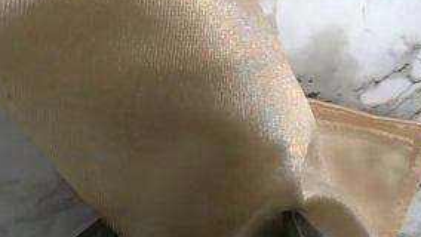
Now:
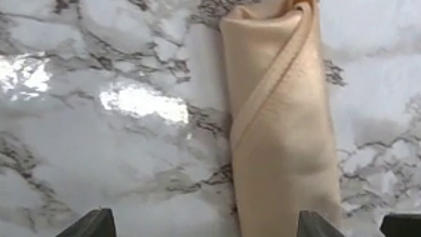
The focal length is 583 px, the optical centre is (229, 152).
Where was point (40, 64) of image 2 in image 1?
out of view
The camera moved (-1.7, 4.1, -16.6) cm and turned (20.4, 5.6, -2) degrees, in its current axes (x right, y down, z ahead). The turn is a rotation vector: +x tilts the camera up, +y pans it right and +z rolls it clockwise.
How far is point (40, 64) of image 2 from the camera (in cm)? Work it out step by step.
In image 1: out of view, so can't triangulate
Depth: about 24.5 cm
